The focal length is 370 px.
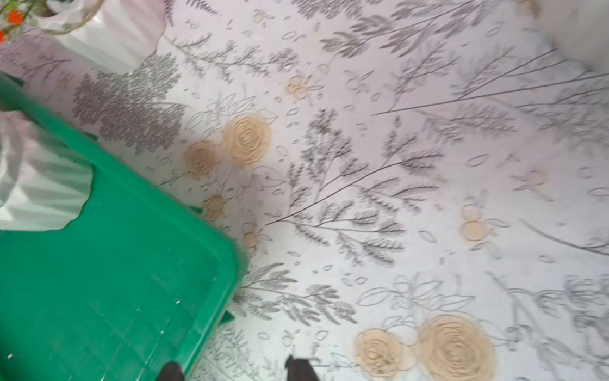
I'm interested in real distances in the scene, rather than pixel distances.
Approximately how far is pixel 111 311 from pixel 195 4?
25.6 centimetres

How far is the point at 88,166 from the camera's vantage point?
295 millimetres

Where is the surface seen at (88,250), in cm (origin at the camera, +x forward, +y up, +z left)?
(29.5, -5.0, 19.1)

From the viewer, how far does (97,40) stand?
26.0 centimetres

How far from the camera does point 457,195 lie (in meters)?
0.24

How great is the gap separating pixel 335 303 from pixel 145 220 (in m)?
0.16

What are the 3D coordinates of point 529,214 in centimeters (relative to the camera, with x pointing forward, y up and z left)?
(23.7, -1.2, -12.3)

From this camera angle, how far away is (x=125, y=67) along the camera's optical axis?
0.989 feet

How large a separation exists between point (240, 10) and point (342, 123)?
0.13m

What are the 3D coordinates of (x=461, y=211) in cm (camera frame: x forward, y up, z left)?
(24.3, -1.1, -9.0)

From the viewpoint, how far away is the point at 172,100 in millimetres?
297

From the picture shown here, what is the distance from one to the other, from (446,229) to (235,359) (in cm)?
16.0

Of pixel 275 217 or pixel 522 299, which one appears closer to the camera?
pixel 522 299

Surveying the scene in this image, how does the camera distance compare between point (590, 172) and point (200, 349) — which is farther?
point (590, 172)

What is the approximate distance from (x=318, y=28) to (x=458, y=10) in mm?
90

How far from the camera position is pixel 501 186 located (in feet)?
0.79

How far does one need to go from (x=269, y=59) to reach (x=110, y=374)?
0.27m

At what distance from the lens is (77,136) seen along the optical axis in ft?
0.78

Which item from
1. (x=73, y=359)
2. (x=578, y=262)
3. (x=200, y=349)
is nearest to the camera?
(x=200, y=349)

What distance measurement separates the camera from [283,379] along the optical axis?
0.819ft

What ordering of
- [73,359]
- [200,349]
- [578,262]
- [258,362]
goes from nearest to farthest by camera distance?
1. [200,349]
2. [578,262]
3. [258,362]
4. [73,359]

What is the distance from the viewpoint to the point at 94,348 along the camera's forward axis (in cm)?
28.0

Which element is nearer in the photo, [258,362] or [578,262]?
[578,262]
